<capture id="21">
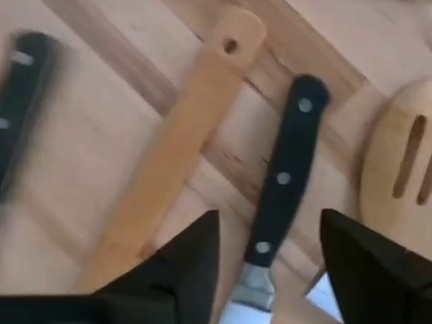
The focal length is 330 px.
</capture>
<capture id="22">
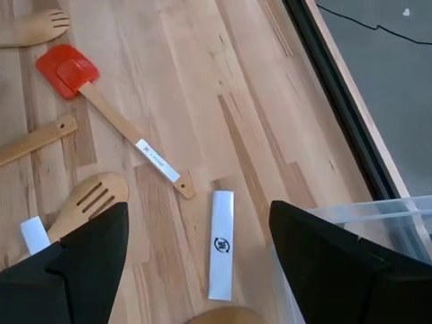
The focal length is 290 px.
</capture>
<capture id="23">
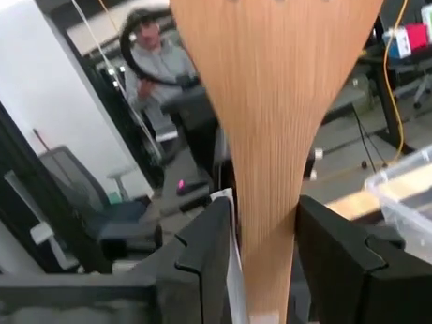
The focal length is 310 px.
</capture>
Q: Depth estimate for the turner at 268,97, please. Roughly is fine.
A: About 4 inches.
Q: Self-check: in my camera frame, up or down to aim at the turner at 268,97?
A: It has to go up to point at the turner at 268,97.
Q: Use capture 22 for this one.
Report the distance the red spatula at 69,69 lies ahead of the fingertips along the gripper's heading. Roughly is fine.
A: Roughly 14 inches.
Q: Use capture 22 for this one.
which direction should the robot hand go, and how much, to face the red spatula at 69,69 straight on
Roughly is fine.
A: Shift 7 inches left and 1 inch up.
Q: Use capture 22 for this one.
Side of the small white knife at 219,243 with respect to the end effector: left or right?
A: Right, as far as I can tell.
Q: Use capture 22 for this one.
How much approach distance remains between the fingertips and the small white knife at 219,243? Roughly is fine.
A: That'd be 8 inches.
